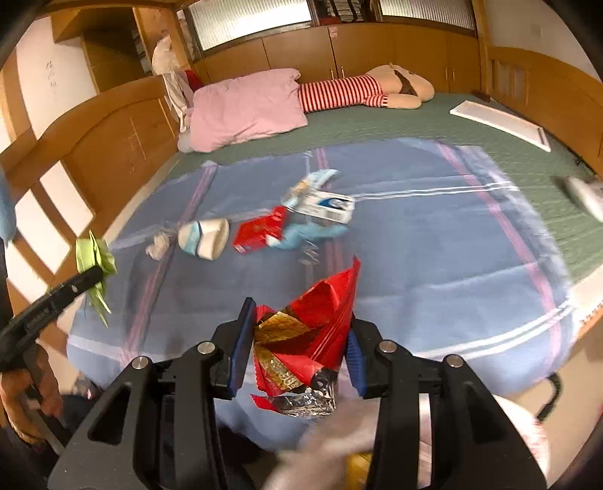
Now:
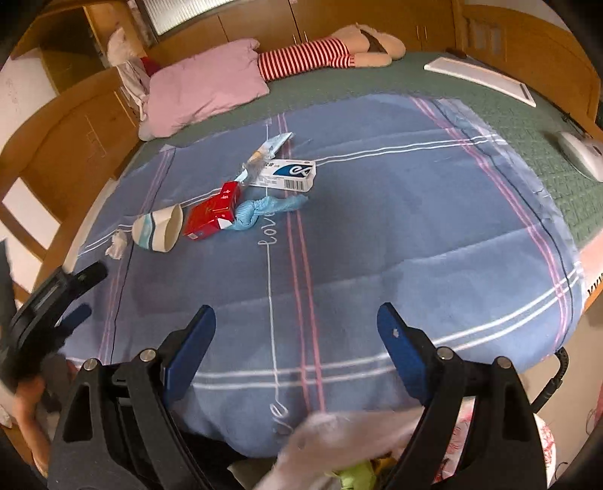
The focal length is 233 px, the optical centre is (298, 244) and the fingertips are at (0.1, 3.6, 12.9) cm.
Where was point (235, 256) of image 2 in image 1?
[278, 270]
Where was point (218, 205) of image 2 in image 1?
[268, 225]
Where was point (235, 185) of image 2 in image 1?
[283, 210]
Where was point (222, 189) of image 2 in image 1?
[273, 211]
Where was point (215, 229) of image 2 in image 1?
[262, 245]
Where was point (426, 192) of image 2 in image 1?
[445, 231]
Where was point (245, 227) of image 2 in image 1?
[290, 247]
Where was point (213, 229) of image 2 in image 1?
[261, 245]
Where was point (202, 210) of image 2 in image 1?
[251, 227]
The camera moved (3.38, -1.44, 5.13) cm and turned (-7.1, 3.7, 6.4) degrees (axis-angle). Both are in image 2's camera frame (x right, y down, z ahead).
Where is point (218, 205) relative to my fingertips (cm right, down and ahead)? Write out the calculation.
In image 1: (268, 225)
Lens distortion: too large to triangulate
Estimated depth ≈ 28.6 cm
Right of the camera ≈ -10.5 cm
Down from the camera ≈ -5.0 cm
Offset = (right, down, depth) − fingertips = (-10.5, -5.0, 28.6) − (0.1, 3.6, 12.9) = (-10.6, -8.6, 15.7) cm
If I closed now, would that point be between the fingertips? no
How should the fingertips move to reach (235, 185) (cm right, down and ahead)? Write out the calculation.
In image 1: (283, 210)
Lens distortion: too large to triangulate
Estimated depth ≈ 30.2 cm
Right of the camera ≈ -8.6 cm
Down from the camera ≈ -8.0 cm
Offset = (right, down, depth) − fingertips = (-8.6, -8.0, 30.2) − (0.1, 3.6, 12.9) = (-8.7, -11.6, 17.3) cm
If I closed now, would that point be between the fingertips? no
